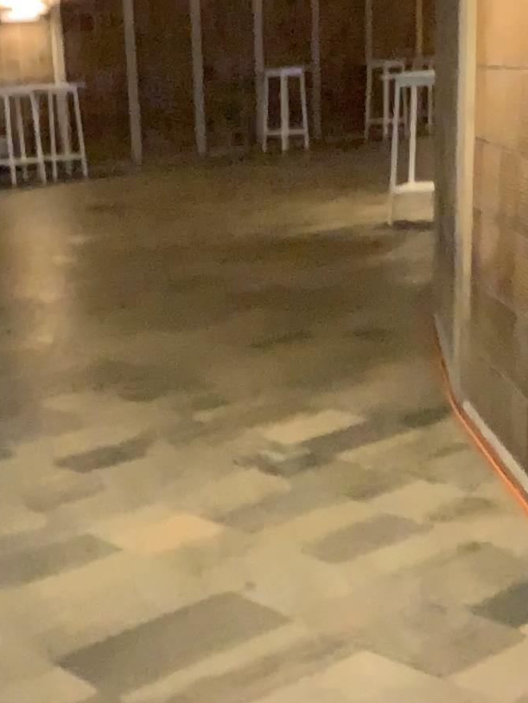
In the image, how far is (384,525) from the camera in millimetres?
3944

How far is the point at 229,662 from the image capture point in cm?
307

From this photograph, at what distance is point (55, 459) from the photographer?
460cm

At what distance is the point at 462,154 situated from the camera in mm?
4868

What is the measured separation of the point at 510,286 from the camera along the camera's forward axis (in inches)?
169

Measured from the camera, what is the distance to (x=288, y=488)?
4.26 metres

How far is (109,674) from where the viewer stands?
3.01 metres

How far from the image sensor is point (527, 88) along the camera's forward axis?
4.01 m

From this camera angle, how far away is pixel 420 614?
131 inches
